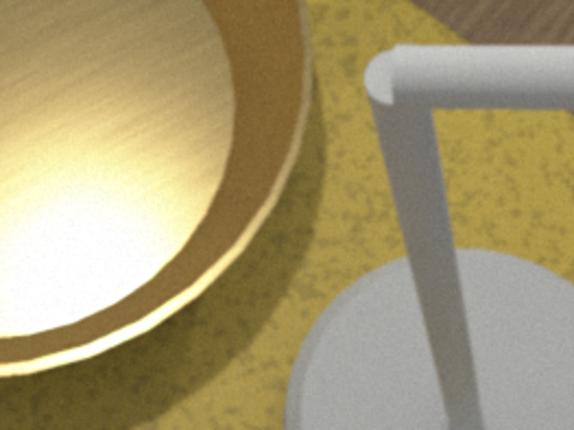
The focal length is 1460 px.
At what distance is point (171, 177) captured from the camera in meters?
0.548

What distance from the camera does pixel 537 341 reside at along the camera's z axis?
0.518 meters

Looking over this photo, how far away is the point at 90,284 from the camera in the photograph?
530mm

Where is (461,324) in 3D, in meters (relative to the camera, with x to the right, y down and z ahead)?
(0.048, 0.030, 0.402)

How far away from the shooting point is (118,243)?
1.760 feet

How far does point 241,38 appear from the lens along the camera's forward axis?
56.1 cm

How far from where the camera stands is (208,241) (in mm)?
519

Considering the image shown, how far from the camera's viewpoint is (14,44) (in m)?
0.565

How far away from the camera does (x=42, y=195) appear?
542mm

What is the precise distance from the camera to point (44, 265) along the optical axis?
0.532 m
